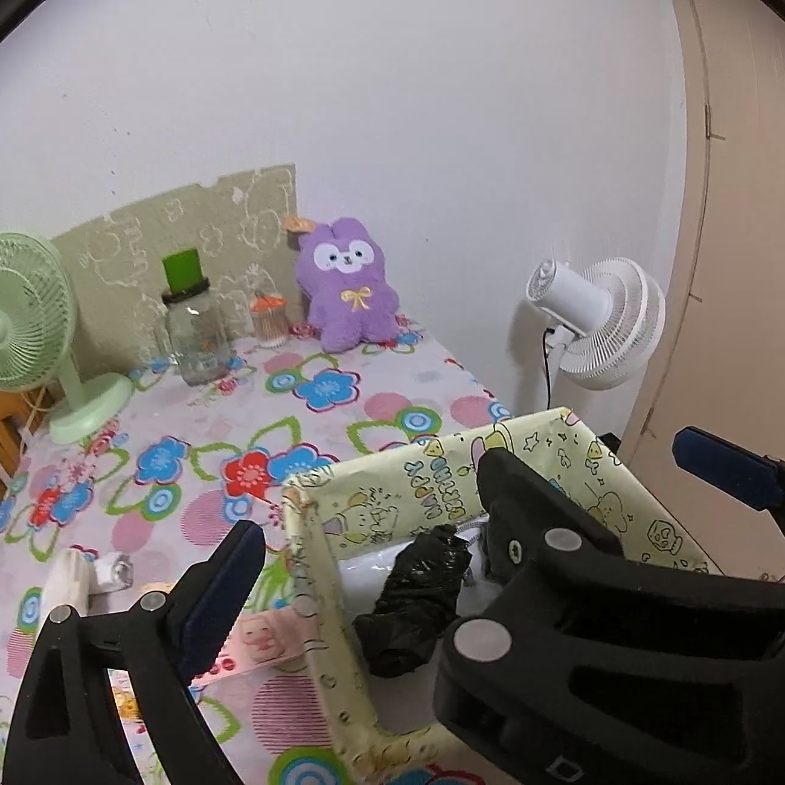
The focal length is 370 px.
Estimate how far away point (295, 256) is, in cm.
55.5
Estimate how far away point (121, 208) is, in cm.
38.1
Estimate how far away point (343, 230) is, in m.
0.52
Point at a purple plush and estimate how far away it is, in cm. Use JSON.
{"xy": [339, 262], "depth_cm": 49.6}
